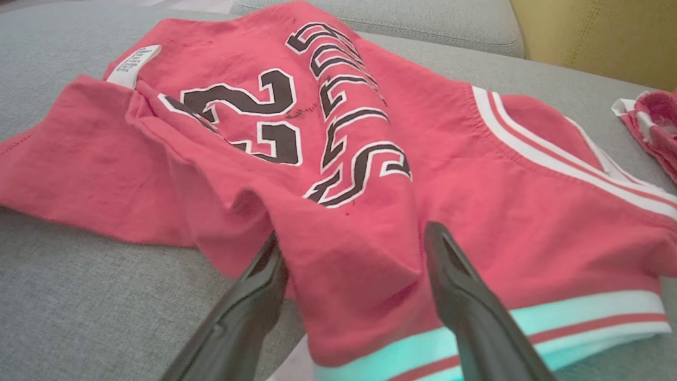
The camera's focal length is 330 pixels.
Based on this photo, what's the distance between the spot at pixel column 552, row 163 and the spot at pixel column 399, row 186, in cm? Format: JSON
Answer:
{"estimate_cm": 9.0}
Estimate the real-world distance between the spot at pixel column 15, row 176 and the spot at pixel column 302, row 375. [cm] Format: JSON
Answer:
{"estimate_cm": 16.7}
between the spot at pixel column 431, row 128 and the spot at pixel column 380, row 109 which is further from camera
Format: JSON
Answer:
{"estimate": "spot at pixel column 431, row 128"}
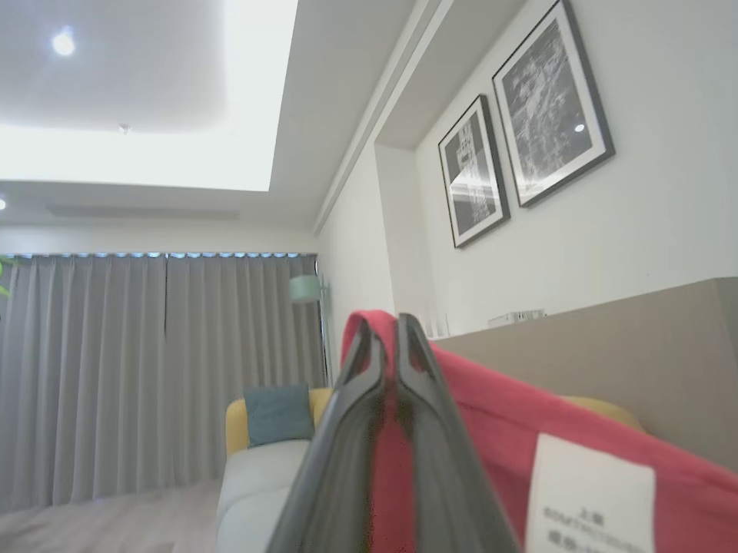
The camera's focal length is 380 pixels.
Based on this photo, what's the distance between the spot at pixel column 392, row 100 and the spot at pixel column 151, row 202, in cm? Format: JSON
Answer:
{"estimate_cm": 239.3}
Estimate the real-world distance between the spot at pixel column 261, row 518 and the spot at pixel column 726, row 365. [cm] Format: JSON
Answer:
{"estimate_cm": 129.4}
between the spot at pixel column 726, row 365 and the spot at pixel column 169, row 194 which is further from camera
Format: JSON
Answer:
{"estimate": "spot at pixel column 169, row 194"}
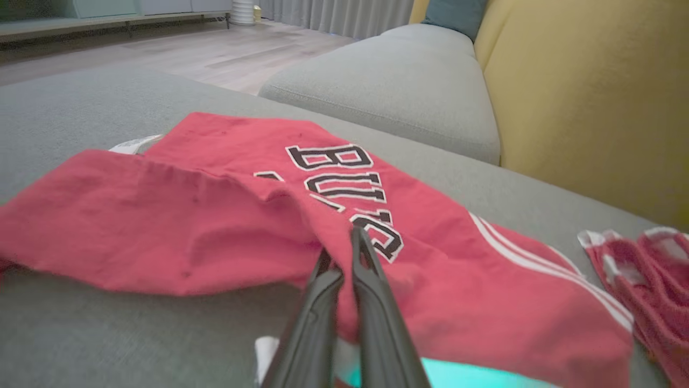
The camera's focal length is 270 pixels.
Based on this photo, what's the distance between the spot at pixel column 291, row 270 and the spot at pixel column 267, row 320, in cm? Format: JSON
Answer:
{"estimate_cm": 4.1}
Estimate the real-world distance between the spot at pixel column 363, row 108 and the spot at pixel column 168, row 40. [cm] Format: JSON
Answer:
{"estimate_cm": 233.5}
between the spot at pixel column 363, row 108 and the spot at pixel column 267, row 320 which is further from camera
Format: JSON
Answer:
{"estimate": "spot at pixel column 363, row 108"}
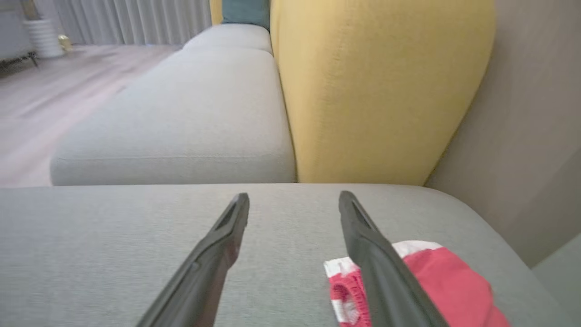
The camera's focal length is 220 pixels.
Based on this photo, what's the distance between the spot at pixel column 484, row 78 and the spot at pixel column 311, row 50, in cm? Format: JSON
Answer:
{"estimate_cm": 32.5}
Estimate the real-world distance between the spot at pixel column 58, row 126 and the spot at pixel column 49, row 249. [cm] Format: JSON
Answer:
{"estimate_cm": 144.3}
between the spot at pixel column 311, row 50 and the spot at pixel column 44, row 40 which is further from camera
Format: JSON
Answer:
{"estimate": "spot at pixel column 44, row 40"}
